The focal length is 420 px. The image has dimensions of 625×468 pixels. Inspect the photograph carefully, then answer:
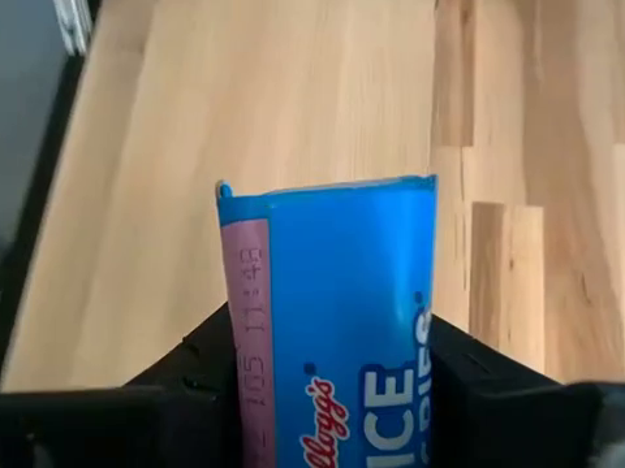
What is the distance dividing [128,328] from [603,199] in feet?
1.03

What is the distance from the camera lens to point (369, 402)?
6.3 centimetres

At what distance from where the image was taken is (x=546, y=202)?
0.29m

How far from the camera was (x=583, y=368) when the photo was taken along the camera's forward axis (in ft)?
0.86

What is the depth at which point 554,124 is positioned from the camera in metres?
0.30

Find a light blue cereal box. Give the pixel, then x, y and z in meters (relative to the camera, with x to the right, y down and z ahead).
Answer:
(331,312), at (0.003, 0.012, 0.063)

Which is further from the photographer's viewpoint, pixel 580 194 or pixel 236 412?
pixel 580 194

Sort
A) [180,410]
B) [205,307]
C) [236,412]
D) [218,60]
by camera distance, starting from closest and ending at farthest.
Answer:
[180,410], [236,412], [205,307], [218,60]

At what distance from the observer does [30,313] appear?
294 millimetres

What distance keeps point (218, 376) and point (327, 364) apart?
0.054ft

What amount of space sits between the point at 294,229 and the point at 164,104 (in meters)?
0.26

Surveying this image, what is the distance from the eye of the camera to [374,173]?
0.852 ft

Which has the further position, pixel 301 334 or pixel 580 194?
pixel 580 194

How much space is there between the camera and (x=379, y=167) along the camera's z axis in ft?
0.85

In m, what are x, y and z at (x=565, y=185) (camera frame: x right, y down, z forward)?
(0.167, -0.032, 0.291)

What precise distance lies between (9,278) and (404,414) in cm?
34.1

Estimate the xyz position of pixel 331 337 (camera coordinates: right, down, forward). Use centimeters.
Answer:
(0.3, 1.5, 6.3)

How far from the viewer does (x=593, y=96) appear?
0.31 meters
